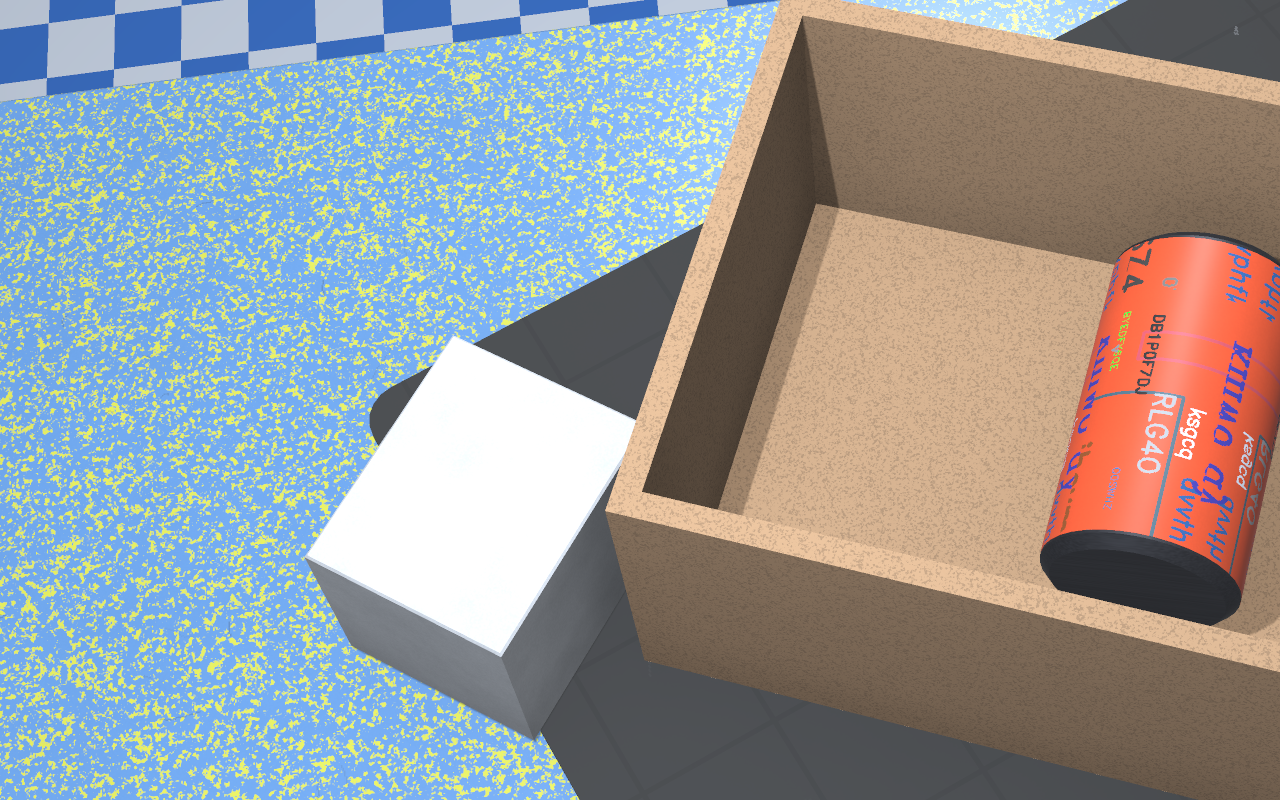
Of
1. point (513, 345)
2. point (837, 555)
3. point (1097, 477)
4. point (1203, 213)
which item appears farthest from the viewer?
point (513, 345)

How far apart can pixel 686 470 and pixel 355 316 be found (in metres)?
0.184

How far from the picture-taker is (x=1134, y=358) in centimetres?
82.6

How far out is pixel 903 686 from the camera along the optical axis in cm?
81.0

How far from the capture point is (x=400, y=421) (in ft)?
2.717

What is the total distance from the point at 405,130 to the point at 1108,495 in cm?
32.9

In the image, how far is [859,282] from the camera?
92.1cm

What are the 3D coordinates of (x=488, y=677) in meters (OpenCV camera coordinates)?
(-0.049, 0.090, 0.814)

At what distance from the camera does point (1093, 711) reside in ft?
2.559

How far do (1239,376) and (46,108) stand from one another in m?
0.483

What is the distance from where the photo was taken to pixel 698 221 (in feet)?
3.105

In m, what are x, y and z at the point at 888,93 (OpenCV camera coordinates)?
(0.085, -0.105, 0.861)

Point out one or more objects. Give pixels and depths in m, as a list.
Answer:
- box (481, 537): 0.805 m

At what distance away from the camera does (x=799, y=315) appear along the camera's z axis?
91.7cm

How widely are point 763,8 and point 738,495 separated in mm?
216

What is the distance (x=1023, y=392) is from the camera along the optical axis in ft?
2.928

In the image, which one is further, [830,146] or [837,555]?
[830,146]

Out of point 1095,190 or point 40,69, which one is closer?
point 1095,190
